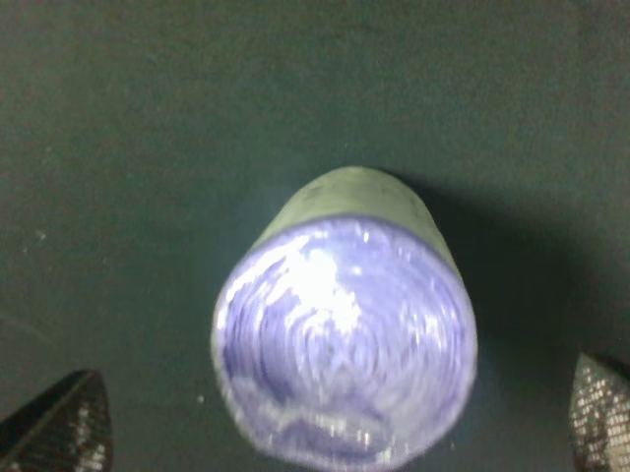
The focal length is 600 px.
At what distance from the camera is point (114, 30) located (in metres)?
0.25

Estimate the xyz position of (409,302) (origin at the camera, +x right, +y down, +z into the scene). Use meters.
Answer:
(0.022, 0.015, 0.140)

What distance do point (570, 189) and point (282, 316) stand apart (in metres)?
0.16

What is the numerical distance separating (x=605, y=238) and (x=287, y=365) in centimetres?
16.8

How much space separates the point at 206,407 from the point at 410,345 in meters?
0.17

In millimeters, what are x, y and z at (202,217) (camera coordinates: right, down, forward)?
(-51, -8, 267)

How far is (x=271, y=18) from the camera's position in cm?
24.5

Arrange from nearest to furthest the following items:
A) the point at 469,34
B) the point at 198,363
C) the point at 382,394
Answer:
the point at 382,394, the point at 469,34, the point at 198,363

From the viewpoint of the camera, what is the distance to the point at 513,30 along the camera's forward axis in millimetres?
237

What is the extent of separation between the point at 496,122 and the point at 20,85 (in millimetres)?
203

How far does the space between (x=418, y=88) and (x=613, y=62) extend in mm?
75

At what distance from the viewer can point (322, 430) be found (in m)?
0.15

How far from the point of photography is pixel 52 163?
0.27 meters

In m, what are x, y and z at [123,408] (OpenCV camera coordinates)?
(-0.094, 0.083, 0.293)

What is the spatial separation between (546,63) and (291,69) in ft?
0.33

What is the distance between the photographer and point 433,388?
0.471ft

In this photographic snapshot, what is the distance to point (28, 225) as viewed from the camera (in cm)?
27.6

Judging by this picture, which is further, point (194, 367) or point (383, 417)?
point (194, 367)

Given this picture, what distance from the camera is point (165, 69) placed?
0.25m

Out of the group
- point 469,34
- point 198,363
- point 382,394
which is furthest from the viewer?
point 198,363

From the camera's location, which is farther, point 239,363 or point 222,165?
point 222,165

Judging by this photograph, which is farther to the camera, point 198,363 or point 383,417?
point 198,363

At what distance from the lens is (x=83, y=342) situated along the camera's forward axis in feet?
0.94
